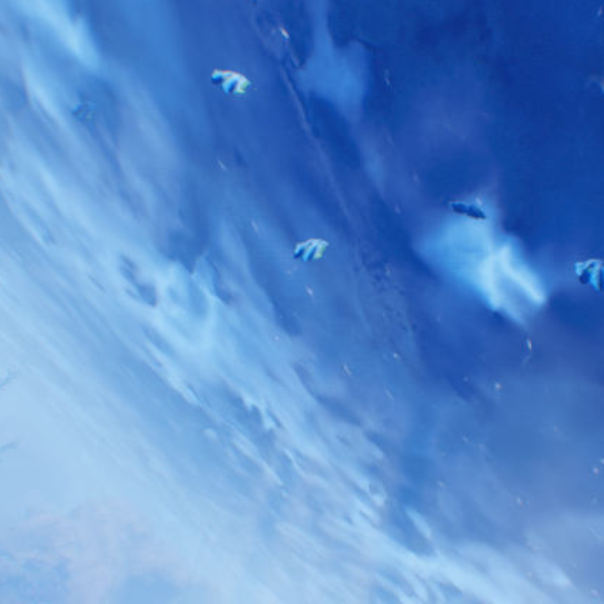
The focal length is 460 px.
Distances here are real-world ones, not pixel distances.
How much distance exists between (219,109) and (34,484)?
4422 cm

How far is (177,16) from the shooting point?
8.83 metres

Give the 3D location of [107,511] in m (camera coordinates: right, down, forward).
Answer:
(-13.43, 14.87, 32.58)

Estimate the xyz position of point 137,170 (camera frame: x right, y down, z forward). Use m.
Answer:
(-3.99, -3.19, 12.53)

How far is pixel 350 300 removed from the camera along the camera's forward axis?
32.9ft

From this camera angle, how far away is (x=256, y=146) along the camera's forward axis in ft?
30.6

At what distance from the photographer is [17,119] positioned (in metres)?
15.1

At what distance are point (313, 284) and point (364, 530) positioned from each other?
11931mm

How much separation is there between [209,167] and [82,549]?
84.7 ft

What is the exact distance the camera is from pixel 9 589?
20.8m

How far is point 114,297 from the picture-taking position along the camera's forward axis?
62.2 feet

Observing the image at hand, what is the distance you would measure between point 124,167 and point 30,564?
21622 millimetres

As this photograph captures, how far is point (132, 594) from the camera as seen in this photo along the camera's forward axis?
27041 millimetres

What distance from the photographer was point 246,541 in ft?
107

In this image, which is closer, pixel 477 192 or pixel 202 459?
pixel 477 192

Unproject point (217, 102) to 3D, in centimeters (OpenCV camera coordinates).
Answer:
(-149, -368, 933)

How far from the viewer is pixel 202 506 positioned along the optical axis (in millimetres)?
34242

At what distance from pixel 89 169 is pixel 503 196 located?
11733 mm

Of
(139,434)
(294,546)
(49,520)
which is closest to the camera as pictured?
(294,546)

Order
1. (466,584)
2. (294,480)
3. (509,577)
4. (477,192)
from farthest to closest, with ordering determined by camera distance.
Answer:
(294,480), (466,584), (509,577), (477,192)

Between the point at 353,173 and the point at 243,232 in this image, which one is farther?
the point at 243,232

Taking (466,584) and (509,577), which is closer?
(509,577)

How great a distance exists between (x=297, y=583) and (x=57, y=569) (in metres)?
15.3
